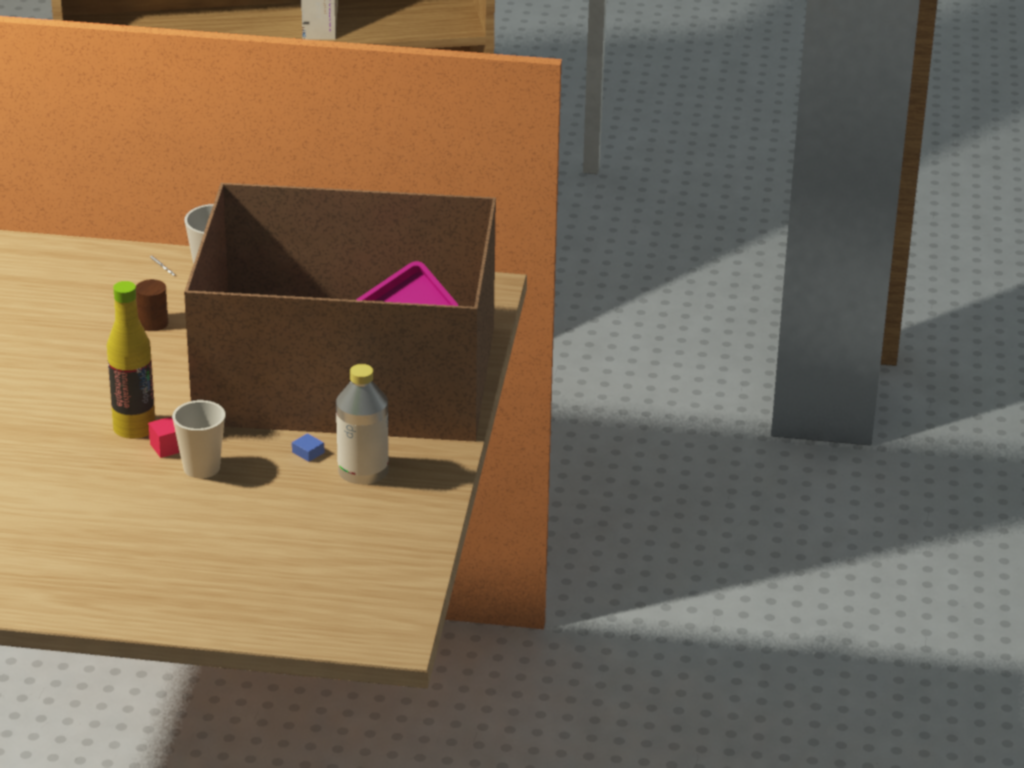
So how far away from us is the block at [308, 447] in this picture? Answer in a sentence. From where the picture was taken, the block at [308, 447] is about 3.82 metres away.
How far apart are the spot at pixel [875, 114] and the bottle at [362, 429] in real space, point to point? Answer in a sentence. The distance of the spot at pixel [875, 114] from the bottle at [362, 429] is about 1.70 metres.
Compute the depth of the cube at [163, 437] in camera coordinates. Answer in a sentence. The picture puts the cube at [163, 437] at a depth of 3.81 metres.
